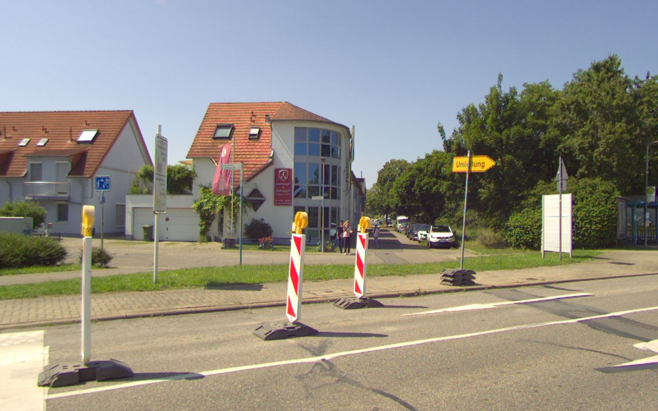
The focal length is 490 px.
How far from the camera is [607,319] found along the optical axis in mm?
7328

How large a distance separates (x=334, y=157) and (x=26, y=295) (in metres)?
27.5

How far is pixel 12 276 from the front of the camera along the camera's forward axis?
11585 mm

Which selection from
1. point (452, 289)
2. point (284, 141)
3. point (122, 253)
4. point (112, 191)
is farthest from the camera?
point (112, 191)

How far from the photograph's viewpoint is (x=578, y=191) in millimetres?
25744

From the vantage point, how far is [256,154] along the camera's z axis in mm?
32911

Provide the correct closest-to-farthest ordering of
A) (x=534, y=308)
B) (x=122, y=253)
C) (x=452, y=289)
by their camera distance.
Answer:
(x=534, y=308) < (x=452, y=289) < (x=122, y=253)

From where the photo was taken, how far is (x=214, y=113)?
37.0 m

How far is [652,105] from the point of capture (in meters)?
32.8

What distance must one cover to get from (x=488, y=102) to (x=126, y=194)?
24.5 metres

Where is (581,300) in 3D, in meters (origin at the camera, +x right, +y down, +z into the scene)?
(4.55, 1.65, 9.09)

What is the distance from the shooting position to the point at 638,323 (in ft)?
23.4

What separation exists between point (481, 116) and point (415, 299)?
80.8 feet

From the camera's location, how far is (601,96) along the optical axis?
26.8m

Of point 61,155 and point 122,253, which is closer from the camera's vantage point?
point 122,253

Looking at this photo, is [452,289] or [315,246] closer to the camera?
[452,289]

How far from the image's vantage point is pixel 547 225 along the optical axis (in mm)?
19430

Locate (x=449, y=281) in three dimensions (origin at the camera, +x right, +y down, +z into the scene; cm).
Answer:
(270, 165, 1124)

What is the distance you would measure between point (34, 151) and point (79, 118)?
572cm

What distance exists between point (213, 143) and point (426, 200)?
17.4 meters

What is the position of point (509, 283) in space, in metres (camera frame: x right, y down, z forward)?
(4.21, 1.76, 11.76)

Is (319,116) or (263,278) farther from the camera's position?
(319,116)

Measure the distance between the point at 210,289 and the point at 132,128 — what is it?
35533 millimetres
